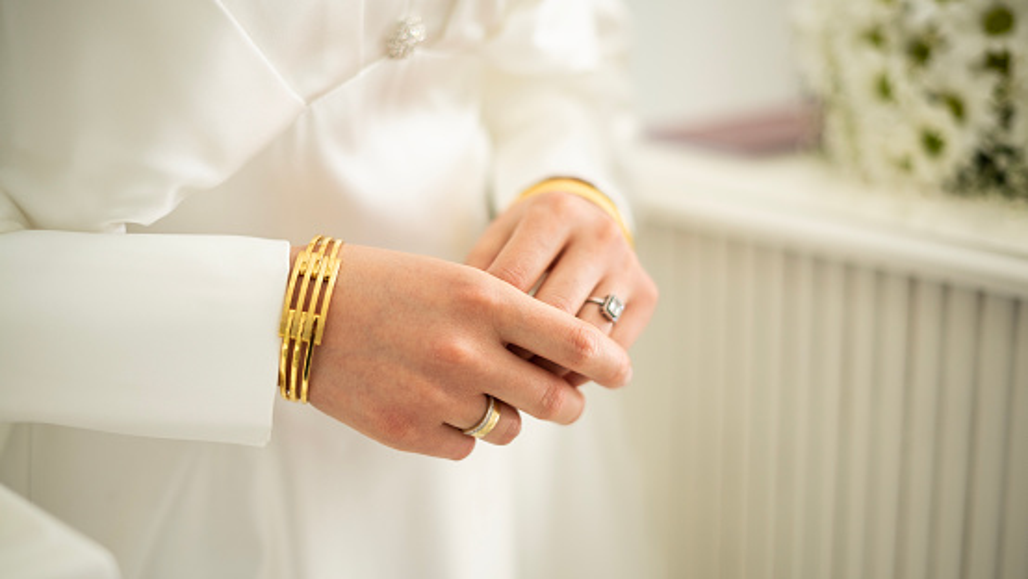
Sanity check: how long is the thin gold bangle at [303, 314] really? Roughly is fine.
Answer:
6 cm.
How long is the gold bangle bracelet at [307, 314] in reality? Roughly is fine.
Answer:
6 cm.
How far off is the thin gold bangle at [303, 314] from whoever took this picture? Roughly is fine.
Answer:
45 cm.
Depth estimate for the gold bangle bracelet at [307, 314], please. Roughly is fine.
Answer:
45 cm.
